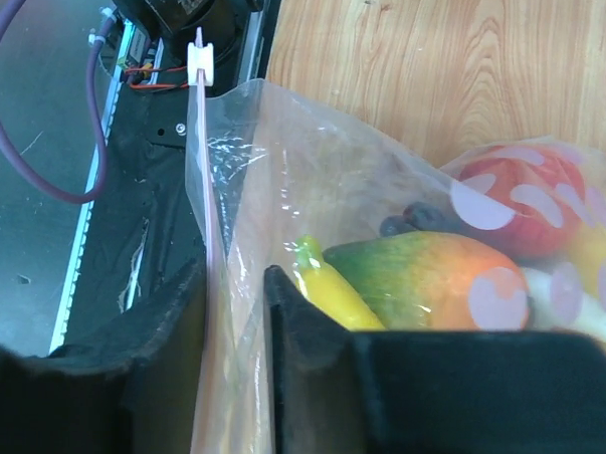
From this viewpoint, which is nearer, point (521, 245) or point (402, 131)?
point (521, 245)

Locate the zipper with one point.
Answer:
(203, 172)

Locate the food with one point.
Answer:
[432, 272]

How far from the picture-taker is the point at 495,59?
340 mm

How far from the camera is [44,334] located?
344mm

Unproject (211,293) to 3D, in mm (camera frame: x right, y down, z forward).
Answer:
(-30, 22, 137)

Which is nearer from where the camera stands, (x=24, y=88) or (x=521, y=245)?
(x=521, y=245)

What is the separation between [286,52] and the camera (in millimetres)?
358

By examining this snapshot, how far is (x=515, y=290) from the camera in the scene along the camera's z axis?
0.699 feet

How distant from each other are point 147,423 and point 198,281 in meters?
0.059

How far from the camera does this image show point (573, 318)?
222mm

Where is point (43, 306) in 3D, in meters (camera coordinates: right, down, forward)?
(-0.224, 0.069, 0.348)

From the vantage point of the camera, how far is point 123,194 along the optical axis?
0.353 meters

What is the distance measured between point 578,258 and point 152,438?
0.753ft

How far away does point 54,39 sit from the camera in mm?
383

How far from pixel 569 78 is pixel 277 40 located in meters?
0.221

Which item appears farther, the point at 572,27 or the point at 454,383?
the point at 572,27

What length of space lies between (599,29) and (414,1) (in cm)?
13.2

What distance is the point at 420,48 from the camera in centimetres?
34.7
